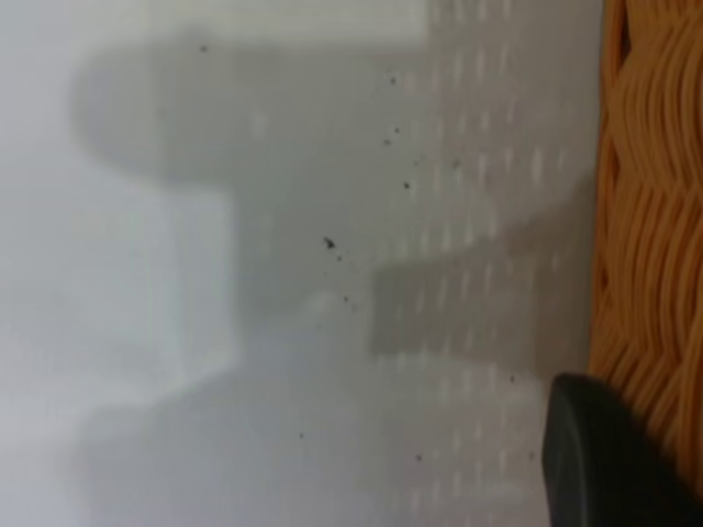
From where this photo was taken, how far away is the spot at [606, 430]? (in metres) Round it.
Roughly 0.10 metres
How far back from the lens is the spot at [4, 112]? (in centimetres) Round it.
Roughly 15 centimetres
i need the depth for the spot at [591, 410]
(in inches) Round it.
Roughly 4 inches
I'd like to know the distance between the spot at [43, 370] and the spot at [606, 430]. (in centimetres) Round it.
Roughly 12 centimetres
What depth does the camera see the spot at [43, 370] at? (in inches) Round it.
Roughly 6 inches
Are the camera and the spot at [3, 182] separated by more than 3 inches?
Yes
